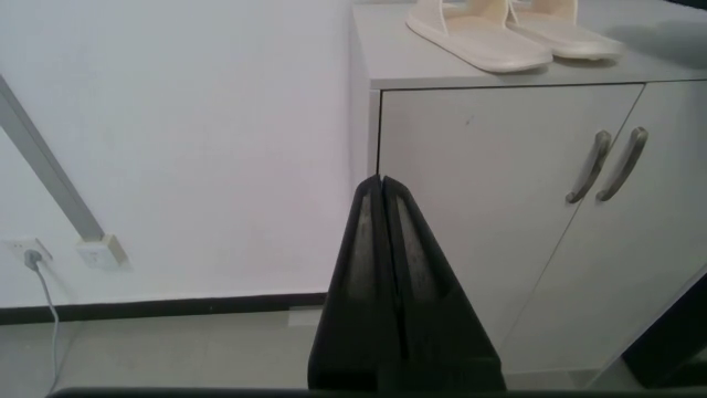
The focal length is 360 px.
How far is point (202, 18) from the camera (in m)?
0.445
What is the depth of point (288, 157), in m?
0.566
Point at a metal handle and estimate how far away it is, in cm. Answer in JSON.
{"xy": [639, 136], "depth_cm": 30.5}
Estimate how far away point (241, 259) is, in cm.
69.5
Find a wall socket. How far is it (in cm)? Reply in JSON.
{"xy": [20, 244], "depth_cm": 63.4}
